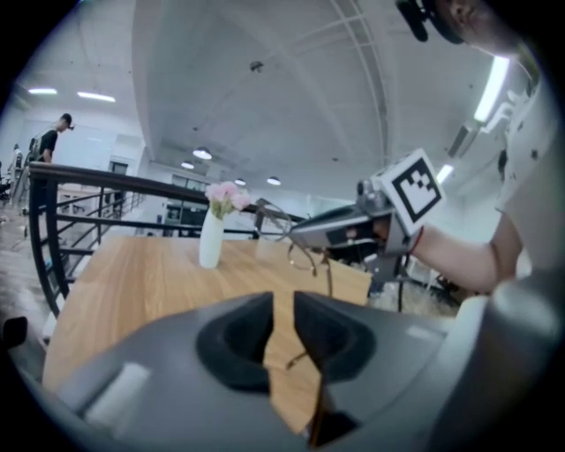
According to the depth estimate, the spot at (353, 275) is 26.9 inches from the camera.
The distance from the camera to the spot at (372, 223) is 5.3 inches.
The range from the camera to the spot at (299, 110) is 100.0 inches.
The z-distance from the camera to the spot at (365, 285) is 22.5 inches.
